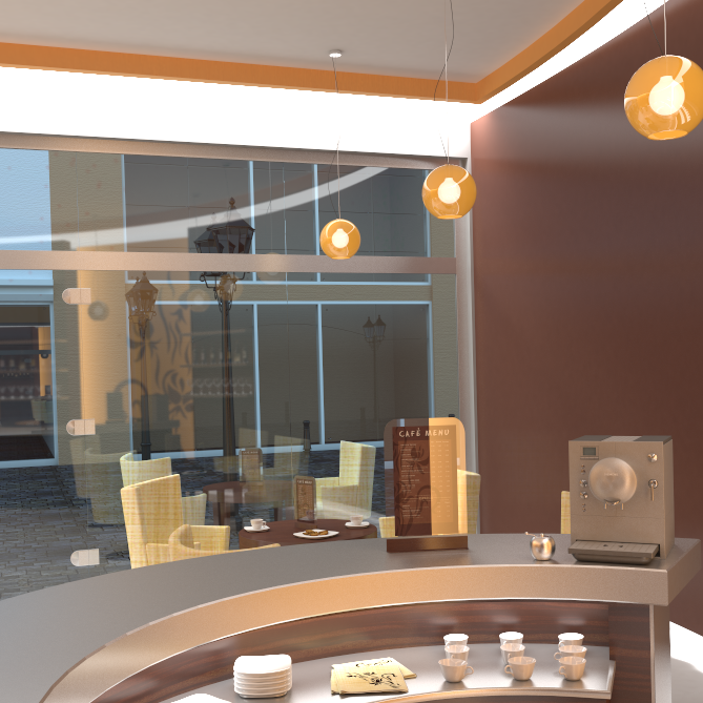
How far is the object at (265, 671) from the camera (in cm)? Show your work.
Edge pixels: (233, 669), (291, 669)
Real size ≈ 15.6 cm
Size in pixels = 291 − 233 = 58 px
Focal length ≈ 930 px
Depth = focal length × real size / size in pixels = 930 × 15.6 / 58 = 250.1 cm
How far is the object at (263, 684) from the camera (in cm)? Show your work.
Edge pixels: (234, 688), (292, 682)
Real size ≈ 15.5 cm
Size in pixels = √((292 − 234)² + (688 − 682)²) = 58 px
Depth = focal length × real size / size in pixels = 930 × 15.5 / 58 = 248.5 cm
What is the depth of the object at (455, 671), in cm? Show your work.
Edge pixels: (441, 669), (473, 669)
Real size ≈ 8.6 cm
Size in pixels = 473 − 441 = 32 px
Depth = focal length × real size / size in pixels = 930 × 8.6 / 32 = 249.9 cm
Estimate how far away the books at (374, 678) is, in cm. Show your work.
Edge pixels: (331, 680), (404, 677)
Real size ≈ 19.8 cm
Size in pixels = √((404 − 331)² + (680 − 677)²) = 73 px
Depth = focal length × real size / size in pixels = 930 × 19.8 / 73 = 252.2 cm
